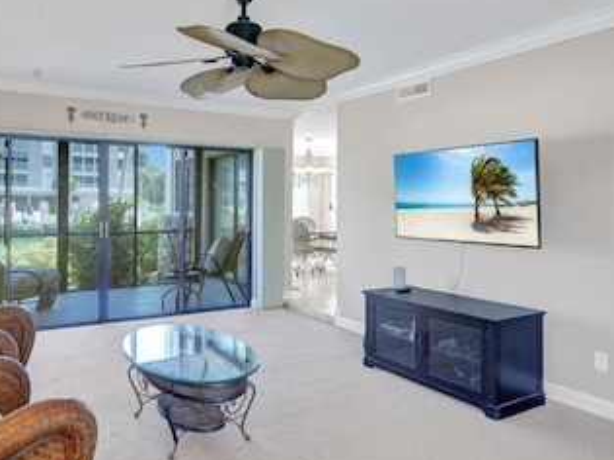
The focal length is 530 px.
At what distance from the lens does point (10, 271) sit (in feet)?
17.2

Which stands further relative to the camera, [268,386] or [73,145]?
[73,145]

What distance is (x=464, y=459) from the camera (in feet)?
9.50

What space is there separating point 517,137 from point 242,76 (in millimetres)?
2196

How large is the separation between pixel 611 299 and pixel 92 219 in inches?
189

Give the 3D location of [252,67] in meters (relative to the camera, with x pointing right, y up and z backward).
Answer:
(-0.30, 0.85, -2.74)

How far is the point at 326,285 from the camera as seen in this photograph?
27.5 ft

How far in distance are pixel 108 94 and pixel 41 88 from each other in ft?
2.10

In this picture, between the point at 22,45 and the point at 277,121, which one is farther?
the point at 277,121

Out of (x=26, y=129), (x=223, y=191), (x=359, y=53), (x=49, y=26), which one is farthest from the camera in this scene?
(x=223, y=191)

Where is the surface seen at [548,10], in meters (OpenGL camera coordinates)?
(1.49, 1.38, -3.43)

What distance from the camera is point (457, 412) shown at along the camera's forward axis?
3.50 metres

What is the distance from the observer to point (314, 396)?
370 cm

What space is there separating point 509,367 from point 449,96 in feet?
7.23

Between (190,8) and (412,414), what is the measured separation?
9.48ft

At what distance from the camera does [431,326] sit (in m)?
3.86

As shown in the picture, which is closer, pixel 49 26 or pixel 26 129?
pixel 49 26

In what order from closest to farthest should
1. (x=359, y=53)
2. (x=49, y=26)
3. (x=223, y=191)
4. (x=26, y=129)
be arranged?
(x=49, y=26) < (x=359, y=53) < (x=26, y=129) < (x=223, y=191)

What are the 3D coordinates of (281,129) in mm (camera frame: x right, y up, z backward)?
(-346, 1269, -6667)

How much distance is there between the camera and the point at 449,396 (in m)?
3.73

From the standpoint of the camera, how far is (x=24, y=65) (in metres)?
4.46

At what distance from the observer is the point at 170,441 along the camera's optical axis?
2966 mm

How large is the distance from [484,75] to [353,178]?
1692 millimetres
